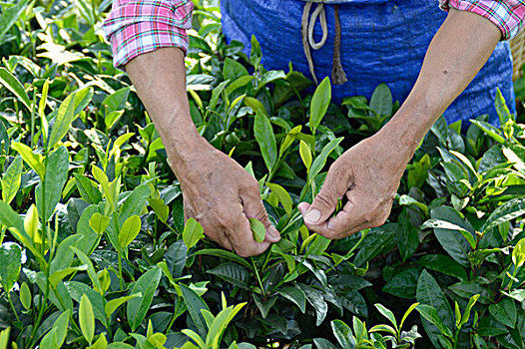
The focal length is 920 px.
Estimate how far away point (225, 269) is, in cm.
99.2
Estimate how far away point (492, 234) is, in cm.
110.0
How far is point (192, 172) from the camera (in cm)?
101.3
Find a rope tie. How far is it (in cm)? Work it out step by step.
Location: (337, 52)
Endpoints: (336, 5), (338, 84)
Size in pixels = √((338 − 336)² + (84 − 5)²) = 79 px
Physical size ≈ 11.5 cm
Distance from the camera = focal length × physical size / size in pixels = 920 × 11.5 / 79 = 133.9 cm
